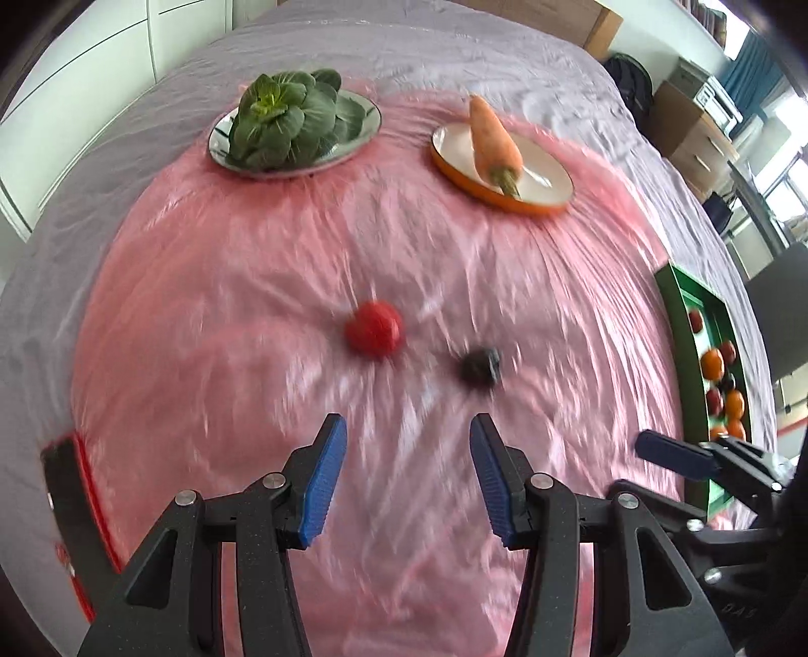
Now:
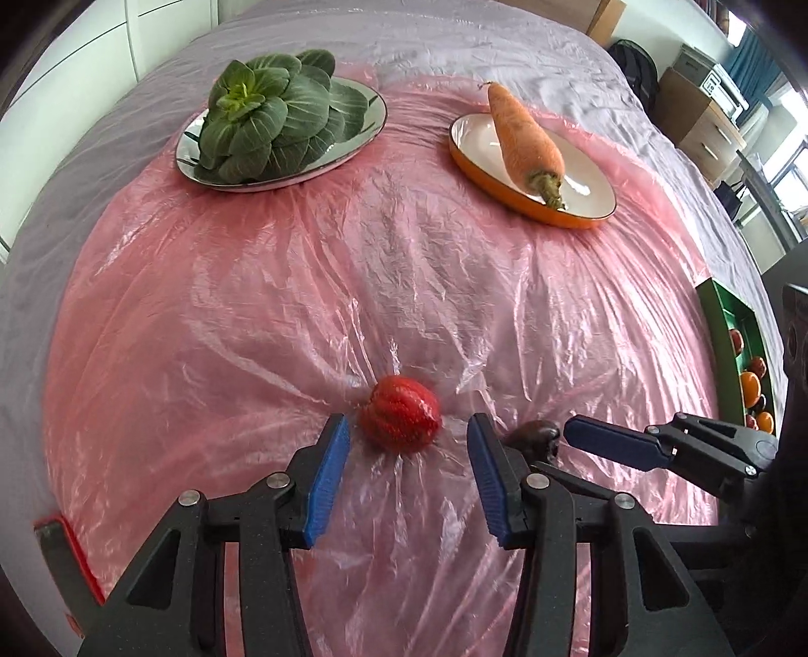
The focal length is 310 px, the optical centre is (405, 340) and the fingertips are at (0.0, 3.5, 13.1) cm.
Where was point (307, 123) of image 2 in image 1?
[318, 128]
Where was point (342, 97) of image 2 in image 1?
[346, 108]
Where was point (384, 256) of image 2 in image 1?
[370, 225]
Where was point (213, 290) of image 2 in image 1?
[243, 241]
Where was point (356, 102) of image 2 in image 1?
[356, 112]
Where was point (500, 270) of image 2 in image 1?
[458, 239]
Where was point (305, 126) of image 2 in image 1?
[316, 130]
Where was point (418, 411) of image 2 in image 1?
[389, 331]
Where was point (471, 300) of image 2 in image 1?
[434, 258]
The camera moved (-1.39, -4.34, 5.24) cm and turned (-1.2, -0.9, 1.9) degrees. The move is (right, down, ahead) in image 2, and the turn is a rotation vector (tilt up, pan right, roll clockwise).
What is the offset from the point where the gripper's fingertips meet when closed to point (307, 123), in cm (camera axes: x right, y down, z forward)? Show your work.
In image 1: (318, 128)
Lens distortion: too large to triangulate
Depth ≈ 15.8 cm
Right of the camera ≈ -6.4 cm
Down from the camera ≈ -14.1 cm
From the fingertips = (right, down, depth) - fingertips = (-6.4, -14.1, 15.8) - (0.0, 3.5, 13.1) = (-6.4, -17.6, 2.7) cm
Between the fingers? no
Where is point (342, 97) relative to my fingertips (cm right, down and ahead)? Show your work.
In image 1: (346, 108)
Lens distortion: too large to triangulate
Depth ≈ 17.6 cm
Right of the camera ≈ -4.7 cm
Down from the camera ≈ -18.3 cm
From the fingertips = (right, down, depth) - fingertips = (-4.7, -18.3, 17.6) - (0.0, 3.5, 13.1) = (-4.7, -21.8, 4.5) cm
Between the fingers? no
